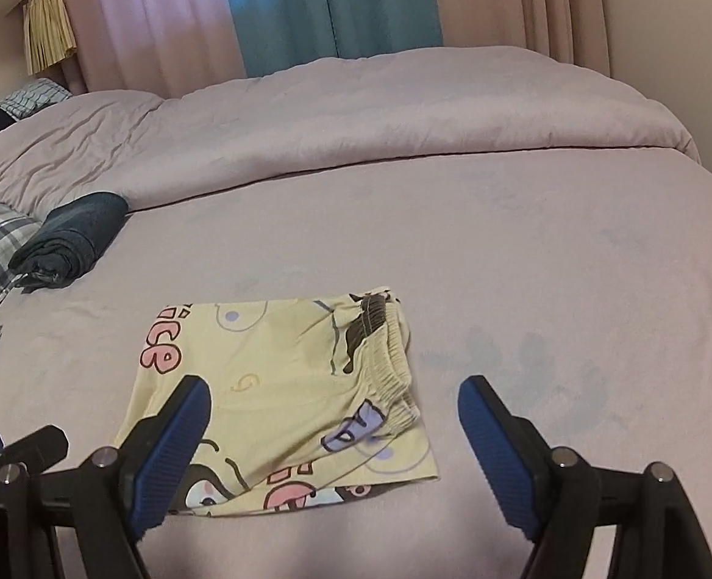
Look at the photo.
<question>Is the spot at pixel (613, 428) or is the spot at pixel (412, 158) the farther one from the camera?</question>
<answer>The spot at pixel (412, 158)</answer>
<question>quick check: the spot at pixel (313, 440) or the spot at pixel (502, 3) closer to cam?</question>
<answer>The spot at pixel (313, 440)</answer>
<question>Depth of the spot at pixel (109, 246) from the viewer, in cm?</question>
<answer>Approximately 58.2 cm</answer>
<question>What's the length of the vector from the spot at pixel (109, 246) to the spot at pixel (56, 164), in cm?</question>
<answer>Approximately 49.2 cm</answer>
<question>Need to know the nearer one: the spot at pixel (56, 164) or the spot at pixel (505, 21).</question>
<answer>The spot at pixel (56, 164)</answer>
